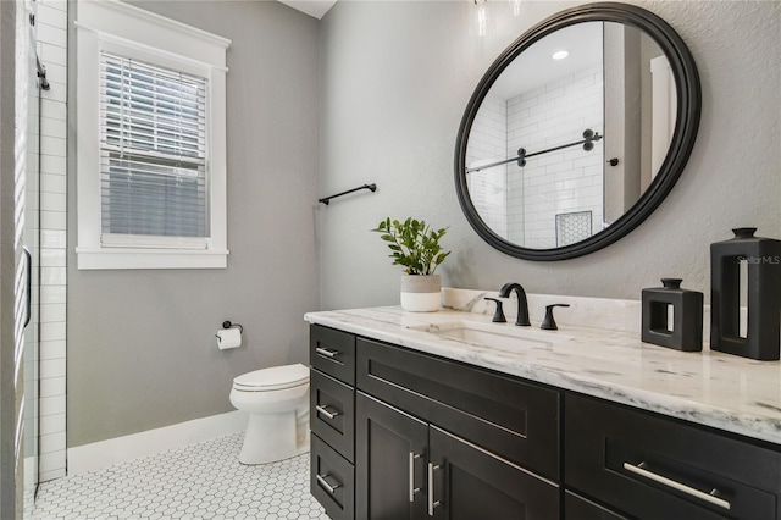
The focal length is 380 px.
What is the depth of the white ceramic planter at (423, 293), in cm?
165.9
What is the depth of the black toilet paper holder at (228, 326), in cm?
244.6
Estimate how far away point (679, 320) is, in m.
0.96
